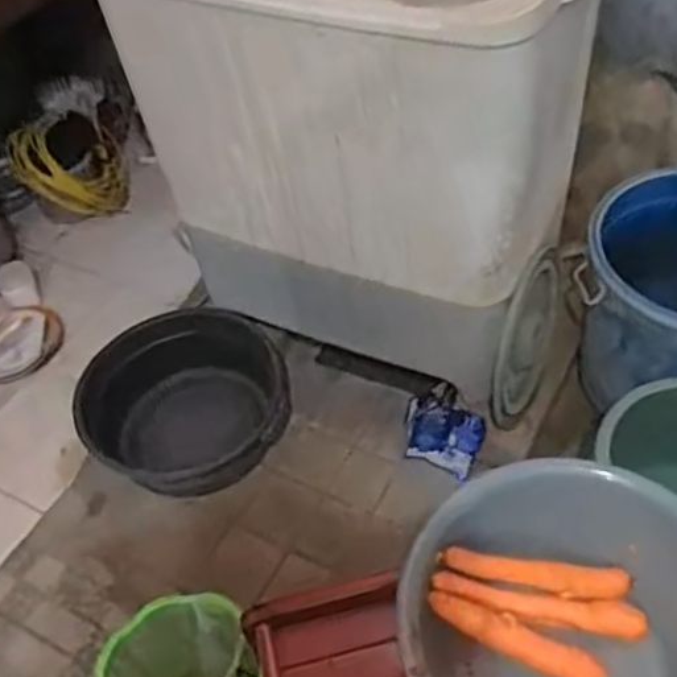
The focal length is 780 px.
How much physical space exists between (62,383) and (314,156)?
0.912 m

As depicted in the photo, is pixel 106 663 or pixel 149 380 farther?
pixel 149 380

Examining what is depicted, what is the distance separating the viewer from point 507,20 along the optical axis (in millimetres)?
975

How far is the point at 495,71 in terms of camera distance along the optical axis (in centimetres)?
95.8

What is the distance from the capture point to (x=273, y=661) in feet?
2.640

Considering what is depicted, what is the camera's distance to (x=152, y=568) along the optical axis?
4.906 feet

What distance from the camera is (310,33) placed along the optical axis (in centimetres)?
105.7

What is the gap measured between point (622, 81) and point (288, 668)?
5.152 feet

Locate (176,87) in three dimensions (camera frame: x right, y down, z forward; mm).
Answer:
(-245, -379, 1200)

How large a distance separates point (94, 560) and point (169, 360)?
0.430 meters

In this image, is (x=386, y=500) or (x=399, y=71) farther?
(x=386, y=500)

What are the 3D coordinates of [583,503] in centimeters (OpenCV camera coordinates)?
(23.8, 16.0, 74.9)

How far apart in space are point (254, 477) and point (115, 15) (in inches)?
34.81

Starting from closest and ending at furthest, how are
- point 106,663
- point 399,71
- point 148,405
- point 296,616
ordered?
point 296,616, point 399,71, point 106,663, point 148,405

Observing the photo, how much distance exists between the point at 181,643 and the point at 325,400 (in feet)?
2.006

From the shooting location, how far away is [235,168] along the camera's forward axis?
1.279 m

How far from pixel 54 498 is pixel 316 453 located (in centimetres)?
53.5

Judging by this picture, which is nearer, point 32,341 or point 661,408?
point 661,408

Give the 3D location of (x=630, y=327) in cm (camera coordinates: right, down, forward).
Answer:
(53.5, -1.9, 141.6)

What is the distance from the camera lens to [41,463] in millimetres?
1629

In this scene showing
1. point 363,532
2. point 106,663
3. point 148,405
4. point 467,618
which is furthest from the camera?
point 148,405

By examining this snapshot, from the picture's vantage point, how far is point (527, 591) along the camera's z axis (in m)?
0.755

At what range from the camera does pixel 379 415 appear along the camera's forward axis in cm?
168.2
